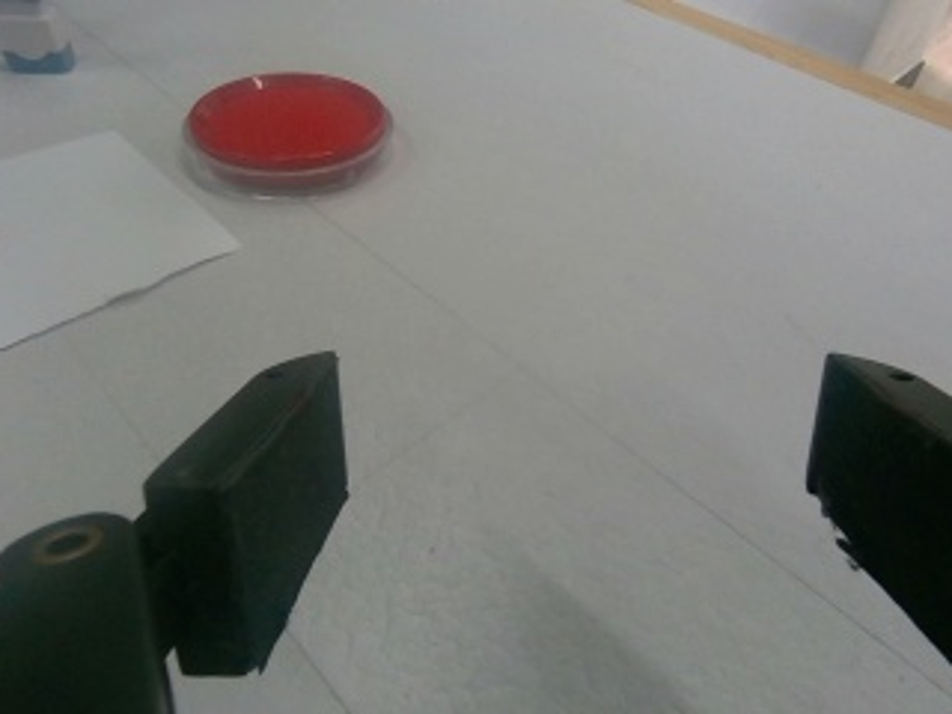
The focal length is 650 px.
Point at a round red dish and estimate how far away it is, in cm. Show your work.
Pixel: (281, 126)
Opposite edges: (188, 129), (388, 129)
Size in pixels = 388 − 188 = 200 px
Physical size ≈ 7.4 cm
Distance from the camera = focal length × physical size ÷ size in pixels = 650 × 7.4 ÷ 200 = 24.1 cm
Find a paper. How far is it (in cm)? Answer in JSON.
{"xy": [49, 230], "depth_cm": 21.5}
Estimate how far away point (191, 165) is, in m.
0.250
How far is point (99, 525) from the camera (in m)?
0.062
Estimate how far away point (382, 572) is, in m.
0.145
